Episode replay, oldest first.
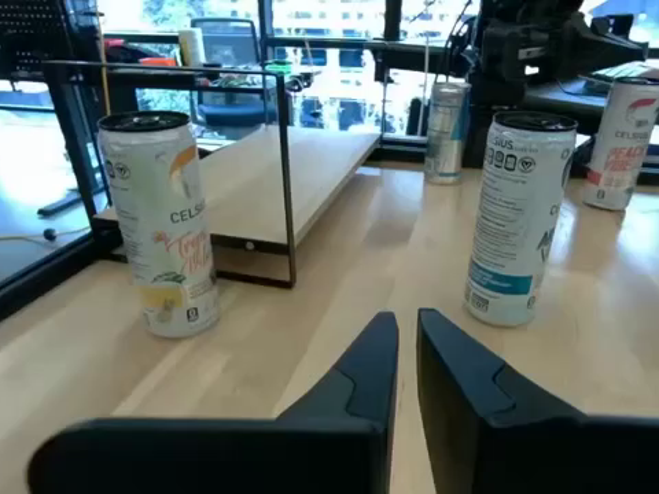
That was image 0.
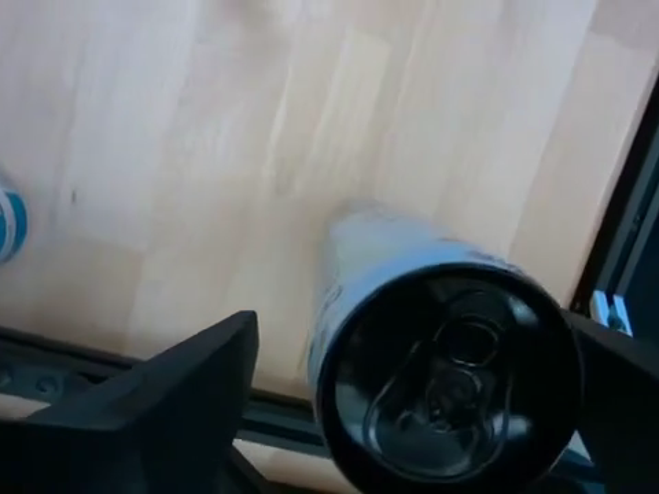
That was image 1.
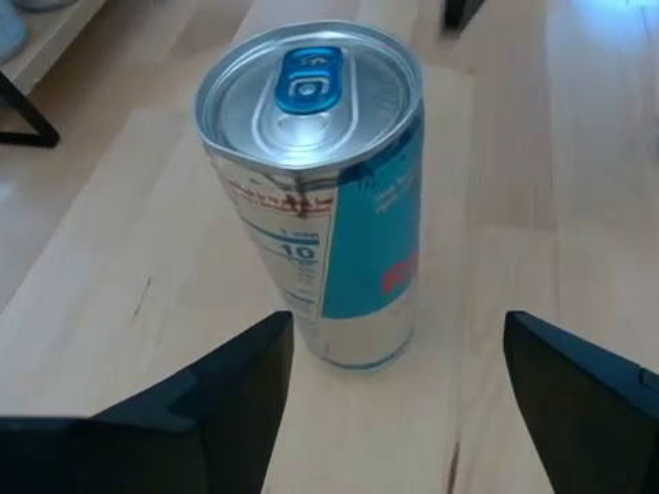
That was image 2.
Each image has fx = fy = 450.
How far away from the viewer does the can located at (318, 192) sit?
roughly 9.9 centimeters

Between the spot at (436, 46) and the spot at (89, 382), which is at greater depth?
the spot at (436, 46)

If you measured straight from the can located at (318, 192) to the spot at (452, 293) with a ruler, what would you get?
roughly 13.4 centimeters

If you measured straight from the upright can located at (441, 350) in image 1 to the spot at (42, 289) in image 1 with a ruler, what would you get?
roughly 22.7 centimeters

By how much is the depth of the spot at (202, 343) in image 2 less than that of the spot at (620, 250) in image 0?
23.2 centimeters

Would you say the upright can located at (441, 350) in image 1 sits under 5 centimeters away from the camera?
no

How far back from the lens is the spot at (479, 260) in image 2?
roughly 22.0 centimeters

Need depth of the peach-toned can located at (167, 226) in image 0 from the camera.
roughly 29.0 centimeters

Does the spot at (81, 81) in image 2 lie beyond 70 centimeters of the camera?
no

